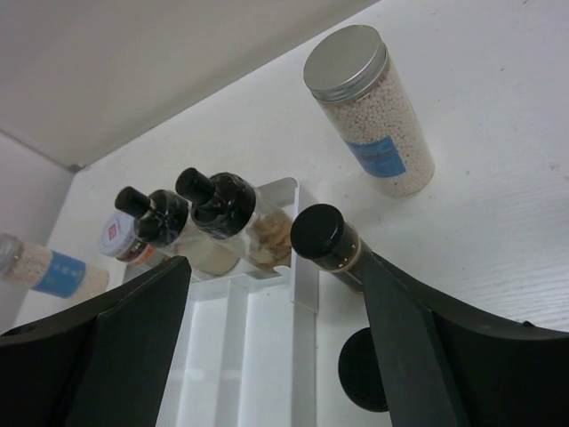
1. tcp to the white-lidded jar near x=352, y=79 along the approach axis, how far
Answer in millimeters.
Roughly 127 mm.
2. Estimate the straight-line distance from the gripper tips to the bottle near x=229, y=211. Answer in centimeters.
15.0 cm from the fingertips.
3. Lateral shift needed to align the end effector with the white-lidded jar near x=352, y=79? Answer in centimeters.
Around 4.8 cm to the right.
